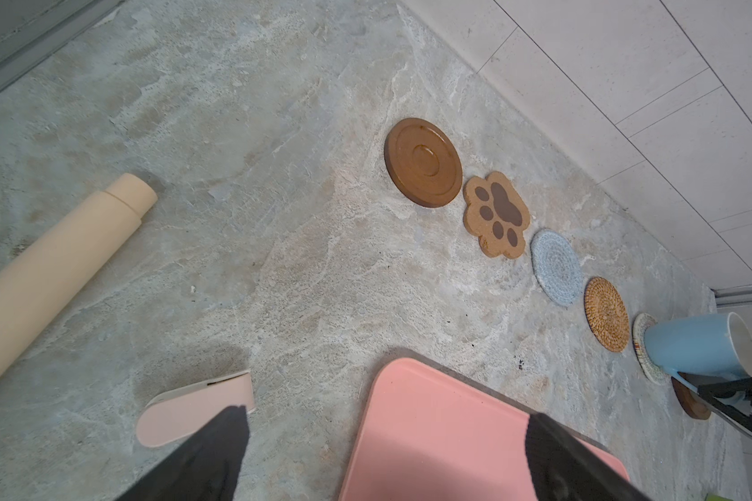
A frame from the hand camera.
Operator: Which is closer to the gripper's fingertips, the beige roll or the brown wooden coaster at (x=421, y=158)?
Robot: The beige roll
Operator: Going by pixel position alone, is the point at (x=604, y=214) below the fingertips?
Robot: No
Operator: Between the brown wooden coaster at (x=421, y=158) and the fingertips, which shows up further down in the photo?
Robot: The fingertips
